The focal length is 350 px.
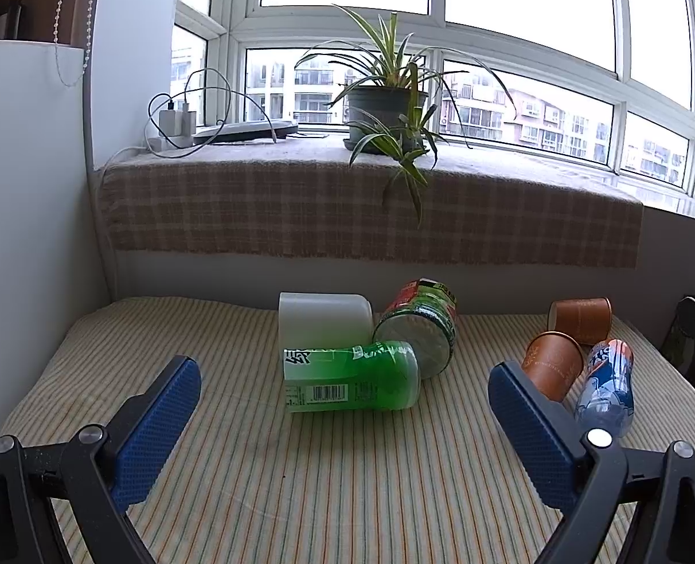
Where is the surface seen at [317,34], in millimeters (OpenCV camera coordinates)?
(-92, -787, 928)

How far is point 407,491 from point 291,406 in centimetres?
12.0

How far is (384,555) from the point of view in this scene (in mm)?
189

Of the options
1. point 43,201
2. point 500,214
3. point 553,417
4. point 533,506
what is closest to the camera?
point 553,417

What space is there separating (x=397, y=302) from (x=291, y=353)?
12.2 cm

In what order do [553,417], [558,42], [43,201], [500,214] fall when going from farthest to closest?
[558,42], [500,214], [43,201], [553,417]

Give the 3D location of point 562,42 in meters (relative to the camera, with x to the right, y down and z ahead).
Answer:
(0.862, -0.929, 0.963)

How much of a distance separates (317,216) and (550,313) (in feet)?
1.16

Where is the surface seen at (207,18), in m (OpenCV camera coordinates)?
(-0.388, -0.726, 0.720)

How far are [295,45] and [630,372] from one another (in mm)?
1205

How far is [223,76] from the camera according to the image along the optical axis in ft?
3.14

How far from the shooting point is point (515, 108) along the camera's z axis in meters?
1.07

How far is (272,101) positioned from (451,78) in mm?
624

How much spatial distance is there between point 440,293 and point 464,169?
194mm

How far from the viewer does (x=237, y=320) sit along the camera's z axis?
0.44 meters

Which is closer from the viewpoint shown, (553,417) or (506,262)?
(553,417)

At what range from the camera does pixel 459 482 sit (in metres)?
0.25

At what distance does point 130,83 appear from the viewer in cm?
45.7

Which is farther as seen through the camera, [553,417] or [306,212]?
[306,212]

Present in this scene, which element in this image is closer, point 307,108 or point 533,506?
point 533,506

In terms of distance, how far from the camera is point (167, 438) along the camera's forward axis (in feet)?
0.27

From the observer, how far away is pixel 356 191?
1.472ft

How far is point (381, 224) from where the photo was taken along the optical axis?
46.9cm
